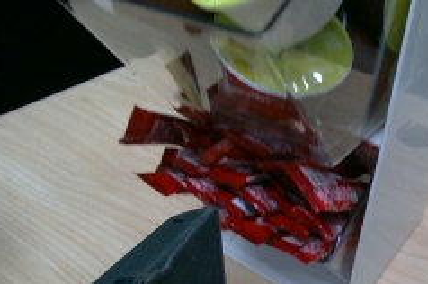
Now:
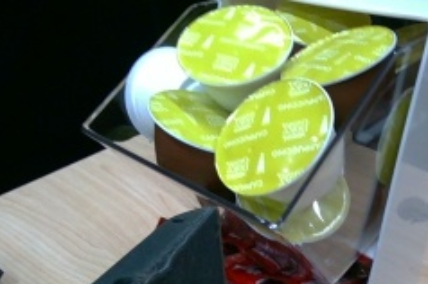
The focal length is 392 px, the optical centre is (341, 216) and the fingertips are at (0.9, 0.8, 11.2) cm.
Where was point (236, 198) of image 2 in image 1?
[213, 18]
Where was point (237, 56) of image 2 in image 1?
out of view
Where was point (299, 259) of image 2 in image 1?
[294, 137]
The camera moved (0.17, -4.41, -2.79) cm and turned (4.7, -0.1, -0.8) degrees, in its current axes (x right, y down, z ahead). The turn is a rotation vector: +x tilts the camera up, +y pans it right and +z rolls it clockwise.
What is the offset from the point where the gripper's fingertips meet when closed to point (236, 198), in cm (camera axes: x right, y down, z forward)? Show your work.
Match in image 1: (213, 18)
Lens distortion: small
Without the rotation = (213, 18) rotated by (-4.7, 0.1, 0.8) degrees = (221, 55)
Disparity in y = 55 - 198 = -143 px
Pixels from centre = 55 - 216 = -161 px
Depth = (focal length · move down - pixels from centre · move ahead) / disparity = (392 · (-4.41) - (-161) · (-2.79)) / (-143) = (-1728.72 - 449.19) / (-143) = -2177.91 / (-143) = 15.2 cm
Right of the camera = (x - centre x) · depth / focal length = (236 - 341) · 15.2 / 392 = -4.1 cm
Down from the camera = (y - centre y) · depth / focal length = (198 - 216) · 15.2 / 392 = -0.7 cm
Offset = (right, down, depth) - fingertips = (-4.1, -0.7, 15.2) - (0.9, 0.8, 11.2) = (-5.0, -1.5, 4.0) cm
Would closing now pinch that exact spot? no
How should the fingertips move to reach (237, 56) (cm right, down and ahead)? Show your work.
Match in image 1: out of view, so can't triangulate
Depth ≈ 17.3 cm
Right of the camera = (x - centre x) · depth / focal length = (237 - 341) · 17.3 / 392 = -4.6 cm
Down from the camera = (y - centre y) · depth / focal length = (56 - 216) · 17.3 / 392 = -7.1 cm
Offset = (right, down, depth) - fingertips = (-4.6, -7.1, 17.3) - (0.9, 0.8, 11.2) = (-5.5, -7.9, 6.1) cm
Would closing now pinch that exact spot? no
